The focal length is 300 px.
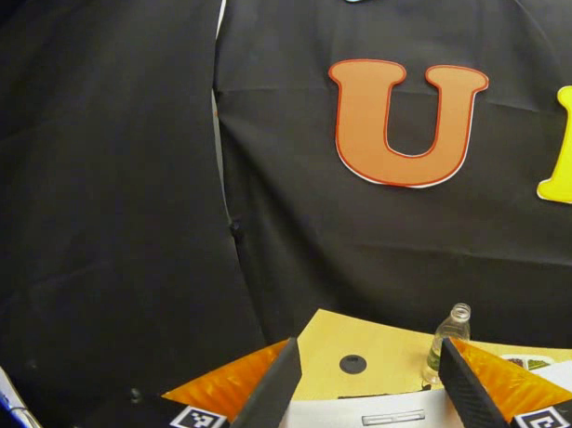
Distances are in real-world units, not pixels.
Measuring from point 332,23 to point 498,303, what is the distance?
2.587ft

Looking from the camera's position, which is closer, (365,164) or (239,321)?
(365,164)

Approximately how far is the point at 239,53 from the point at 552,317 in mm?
1015

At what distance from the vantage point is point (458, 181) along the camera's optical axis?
487mm

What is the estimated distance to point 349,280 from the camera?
0.639 metres

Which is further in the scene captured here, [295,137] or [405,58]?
[295,137]

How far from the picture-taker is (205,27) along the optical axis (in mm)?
525

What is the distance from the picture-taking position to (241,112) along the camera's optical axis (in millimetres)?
626

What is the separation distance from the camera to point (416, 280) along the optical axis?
0.575m

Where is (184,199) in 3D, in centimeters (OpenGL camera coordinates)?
(-22.9, 3.7, -63.5)

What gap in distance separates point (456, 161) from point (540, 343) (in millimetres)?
579

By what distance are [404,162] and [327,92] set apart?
22.4 centimetres

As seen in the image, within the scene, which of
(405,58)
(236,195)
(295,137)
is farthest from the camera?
(236,195)

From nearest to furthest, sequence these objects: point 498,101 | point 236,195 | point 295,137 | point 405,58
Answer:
1. point 498,101
2. point 405,58
3. point 295,137
4. point 236,195

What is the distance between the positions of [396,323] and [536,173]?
0.501 metres

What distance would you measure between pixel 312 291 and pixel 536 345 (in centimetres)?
61.3

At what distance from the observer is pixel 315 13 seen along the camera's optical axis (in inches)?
19.50

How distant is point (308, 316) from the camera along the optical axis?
759mm

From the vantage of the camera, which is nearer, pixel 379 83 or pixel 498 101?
pixel 498 101

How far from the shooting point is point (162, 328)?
64.3 cm

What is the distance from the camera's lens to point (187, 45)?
0.523 metres

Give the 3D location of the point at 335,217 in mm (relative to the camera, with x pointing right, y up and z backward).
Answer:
(103, -9, -619)

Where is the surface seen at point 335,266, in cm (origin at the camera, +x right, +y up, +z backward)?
(10.7, -13.4, -64.5)
